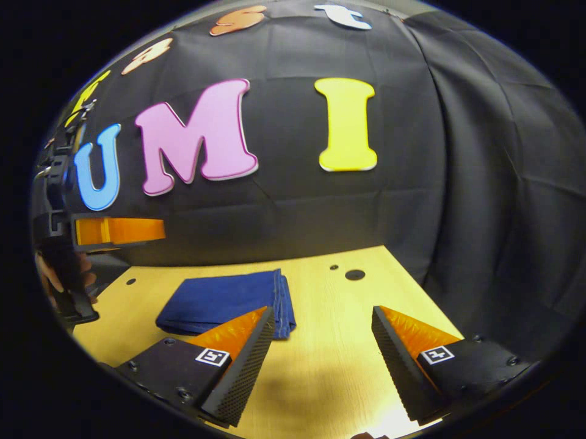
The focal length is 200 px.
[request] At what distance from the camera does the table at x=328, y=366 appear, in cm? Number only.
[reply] 23.1
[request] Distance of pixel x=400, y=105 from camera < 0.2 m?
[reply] No.
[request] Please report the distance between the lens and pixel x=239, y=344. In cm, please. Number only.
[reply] 8.6
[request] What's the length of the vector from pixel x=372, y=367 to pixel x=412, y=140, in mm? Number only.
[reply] 641
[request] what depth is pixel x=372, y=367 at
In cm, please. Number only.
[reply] 20.5
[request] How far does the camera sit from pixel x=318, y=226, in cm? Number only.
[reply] 54.8
